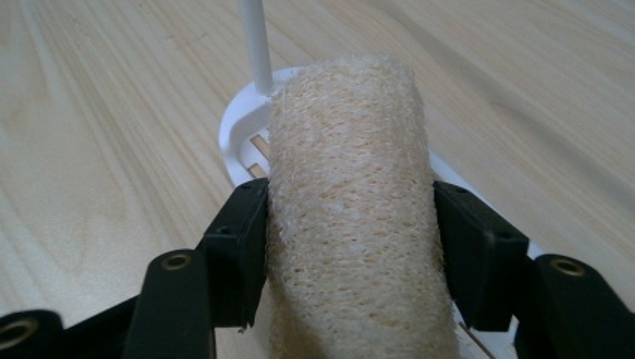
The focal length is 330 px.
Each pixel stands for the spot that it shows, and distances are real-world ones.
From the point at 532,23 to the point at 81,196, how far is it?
0.244m

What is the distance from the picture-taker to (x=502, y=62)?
6.72 inches

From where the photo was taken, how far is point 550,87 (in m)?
0.164

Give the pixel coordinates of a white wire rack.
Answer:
(243,127)

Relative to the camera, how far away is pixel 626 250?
128mm

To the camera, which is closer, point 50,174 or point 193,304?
point 193,304

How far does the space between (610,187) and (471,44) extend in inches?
3.76

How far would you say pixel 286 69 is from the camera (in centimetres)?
13.3

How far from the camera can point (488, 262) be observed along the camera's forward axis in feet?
0.208

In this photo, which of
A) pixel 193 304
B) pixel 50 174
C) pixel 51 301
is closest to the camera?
pixel 193 304

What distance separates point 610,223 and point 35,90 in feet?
0.858

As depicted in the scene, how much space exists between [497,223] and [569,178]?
105mm

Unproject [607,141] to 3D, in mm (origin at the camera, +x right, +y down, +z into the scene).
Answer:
(135, -18, 151)

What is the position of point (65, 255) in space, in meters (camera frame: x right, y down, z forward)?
(-0.094, 0.028, 0.120)

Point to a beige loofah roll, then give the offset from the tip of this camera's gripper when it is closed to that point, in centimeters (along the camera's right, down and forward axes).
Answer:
(352,223), offset (-0.1, 0.3, -4.5)

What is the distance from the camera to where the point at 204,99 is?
15.3 centimetres

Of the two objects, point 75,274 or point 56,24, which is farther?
point 56,24

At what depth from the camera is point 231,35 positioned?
17.2 cm

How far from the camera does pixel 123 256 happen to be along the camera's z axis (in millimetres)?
121
